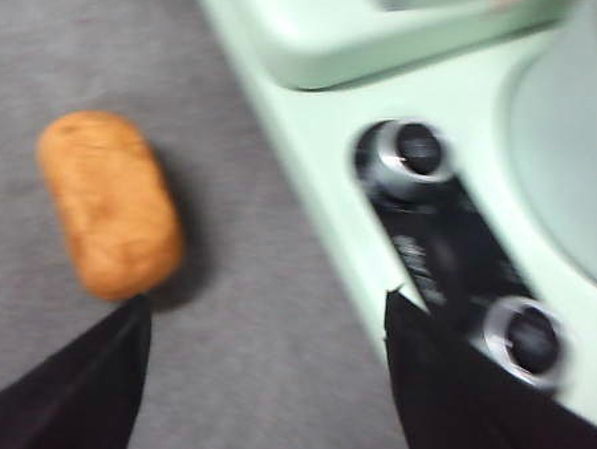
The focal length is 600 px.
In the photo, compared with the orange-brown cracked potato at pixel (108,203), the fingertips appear lower.
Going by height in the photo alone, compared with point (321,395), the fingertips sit higher.
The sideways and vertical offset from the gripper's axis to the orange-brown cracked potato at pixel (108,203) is 69 millimeters to the left and 35 millimeters down.
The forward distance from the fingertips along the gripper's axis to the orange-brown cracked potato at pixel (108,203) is 131 millimeters.
